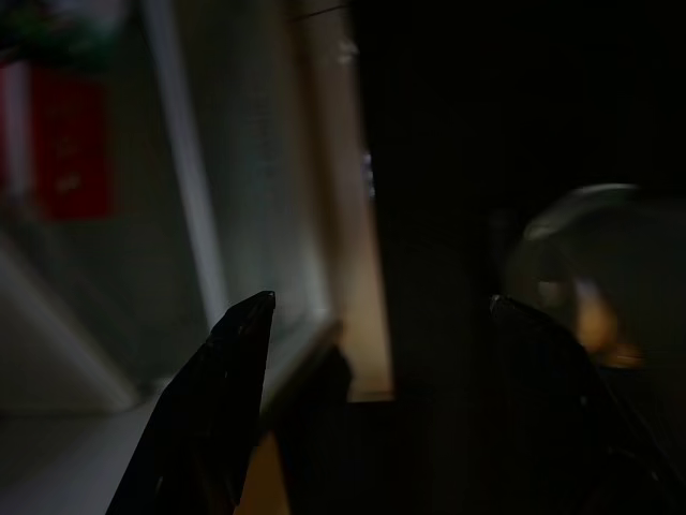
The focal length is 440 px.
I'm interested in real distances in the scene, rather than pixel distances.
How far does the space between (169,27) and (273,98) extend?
17.7 cm

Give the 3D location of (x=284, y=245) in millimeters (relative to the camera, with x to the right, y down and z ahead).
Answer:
(-76, -15, 537)

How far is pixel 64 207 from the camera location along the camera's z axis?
0.330 m

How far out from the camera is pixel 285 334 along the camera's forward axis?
0.563 meters

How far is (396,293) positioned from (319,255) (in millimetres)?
123

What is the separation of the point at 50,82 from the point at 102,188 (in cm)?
8.2

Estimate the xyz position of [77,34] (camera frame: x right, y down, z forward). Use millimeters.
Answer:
(-195, -162, 317)

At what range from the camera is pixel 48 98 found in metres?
0.314

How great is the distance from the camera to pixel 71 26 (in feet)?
1.024

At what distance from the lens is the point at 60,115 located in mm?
322

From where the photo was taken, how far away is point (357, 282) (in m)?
0.635

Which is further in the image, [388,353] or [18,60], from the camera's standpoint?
[388,353]

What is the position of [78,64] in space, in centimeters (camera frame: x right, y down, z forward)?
(-20.1, -14.5, 32.7)

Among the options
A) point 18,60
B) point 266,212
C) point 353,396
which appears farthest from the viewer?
point 353,396

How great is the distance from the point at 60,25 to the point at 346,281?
1.428 ft

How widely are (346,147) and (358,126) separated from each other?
0.033 meters

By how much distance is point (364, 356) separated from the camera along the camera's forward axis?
65.6cm

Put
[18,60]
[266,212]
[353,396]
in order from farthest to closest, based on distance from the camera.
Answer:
[353,396], [266,212], [18,60]

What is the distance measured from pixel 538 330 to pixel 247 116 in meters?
0.451

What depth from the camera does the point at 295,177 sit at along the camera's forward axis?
0.552 meters

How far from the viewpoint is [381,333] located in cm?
64.1

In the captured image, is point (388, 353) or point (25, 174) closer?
point (25, 174)

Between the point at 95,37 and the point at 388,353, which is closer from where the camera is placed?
the point at 95,37
